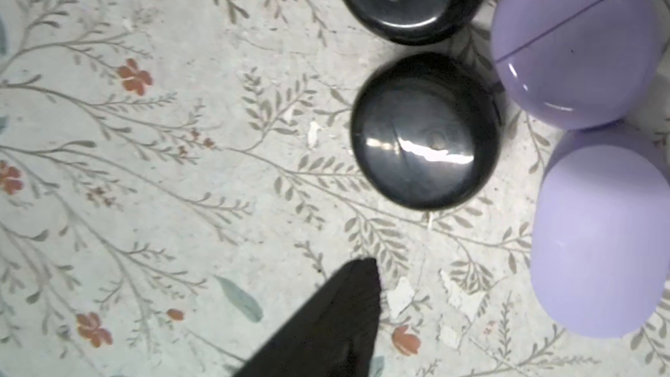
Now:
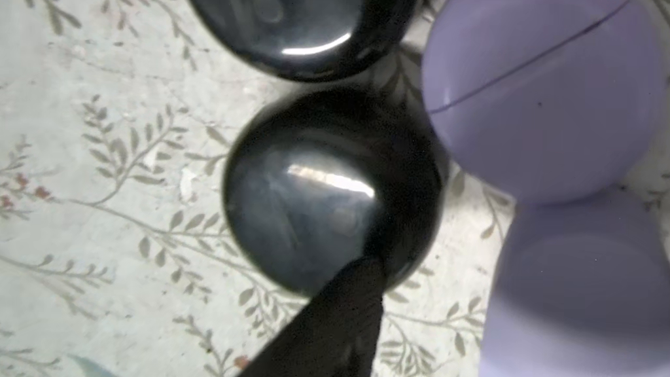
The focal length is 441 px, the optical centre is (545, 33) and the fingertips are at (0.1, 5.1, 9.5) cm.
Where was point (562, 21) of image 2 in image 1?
out of view
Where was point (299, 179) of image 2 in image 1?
[404, 112]
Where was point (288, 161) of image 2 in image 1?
[397, 99]
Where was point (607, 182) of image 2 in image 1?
[623, 110]
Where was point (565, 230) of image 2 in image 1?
[594, 143]
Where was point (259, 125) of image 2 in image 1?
[376, 77]
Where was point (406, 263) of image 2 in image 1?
[474, 185]
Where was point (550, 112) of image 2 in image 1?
[579, 57]
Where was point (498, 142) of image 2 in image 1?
[543, 77]
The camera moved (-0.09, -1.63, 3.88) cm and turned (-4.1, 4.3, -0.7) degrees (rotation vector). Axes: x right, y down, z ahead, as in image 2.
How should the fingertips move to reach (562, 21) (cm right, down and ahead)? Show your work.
In image 1: out of view, so can't triangulate
Depth by eye ~ 7.9 cm
Right of the camera = (x - centre x) * depth / focal length = (562 - 545) * 7.9 / 441 = 0.3 cm
Down from the camera = (y - centre y) * depth / focal length = (21 - 33) * 7.9 / 441 = -0.2 cm
From the fingertips = (right, down, depth) - fingertips = (0.3, -0.2, 7.9) - (0.1, 5.1, 9.5) = (0.2, -5.3, -1.6) cm
Between the fingers? no
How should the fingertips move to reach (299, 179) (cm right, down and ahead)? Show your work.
In image 1: (404, 112)
Lens distortion: small
Corrected for the turn = (404, 112) rotated by (4.1, -4.3, 0.7) degrees = (367, 80)
Parallax in y = 80 - 179 = -99 px
Pixels from centre = 80 - 33 = 47 px
Depth = (focal length * move down - pixels from centre * move ahead) / parallax = (441 * (-1.63) - 47 * 3.88) / (-99) = (-718.83 - 182.36) / (-99) = -901.19 / (-99) = 9.1 cm
Right of the camera ~ -5.1 cm
Down from the camera ~ 2.8 cm
From the fingertips = (right, down, depth) - fingertips = (-5.1, 2.8, 9.1) - (0.1, 5.1, 9.5) = (-5.2, -2.3, -0.4) cm
Between the fingers? no
